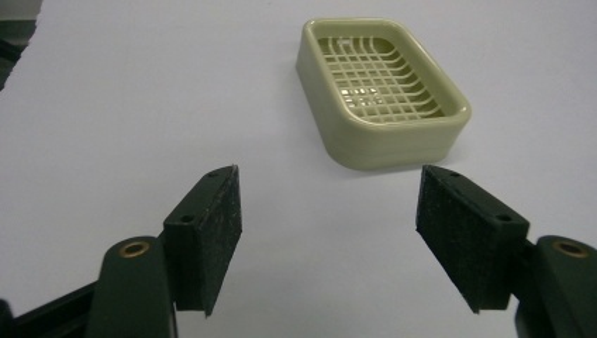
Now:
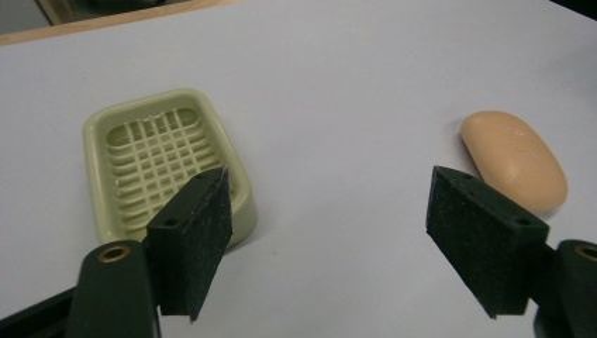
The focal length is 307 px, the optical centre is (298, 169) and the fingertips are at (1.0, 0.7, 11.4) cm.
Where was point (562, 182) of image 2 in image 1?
out of view
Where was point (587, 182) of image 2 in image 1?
out of view
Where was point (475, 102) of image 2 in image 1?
out of view
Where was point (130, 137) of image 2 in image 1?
[331, 50]
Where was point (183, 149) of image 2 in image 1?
[382, 72]
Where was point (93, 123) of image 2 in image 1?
[310, 27]
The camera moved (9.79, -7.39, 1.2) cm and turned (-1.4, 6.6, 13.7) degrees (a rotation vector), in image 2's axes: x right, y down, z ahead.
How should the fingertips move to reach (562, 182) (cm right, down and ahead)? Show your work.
Match in image 1: out of view, so can't triangulate
Depth ≈ 20.5 cm
Right of the camera ≈ 17.8 cm
Down from the camera ≈ 0.9 cm
Offset = (right, down, depth) - fingertips = (17.8, 0.9, 20.5) - (1.0, 0.7, 11.4) = (16.8, 0.2, 9.1) cm
Between the fingers? no
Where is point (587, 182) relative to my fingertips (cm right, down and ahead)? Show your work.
Match in image 1: out of view, so can't triangulate
Depth ≈ 23.2 cm
Right of the camera ≈ 22.1 cm
Down from the camera ≈ 1.0 cm
Offset = (right, down, depth) - fingertips = (22.1, 1.0, 23.2) - (1.0, 0.7, 11.4) = (21.1, 0.3, 11.8) cm
Between the fingers? no
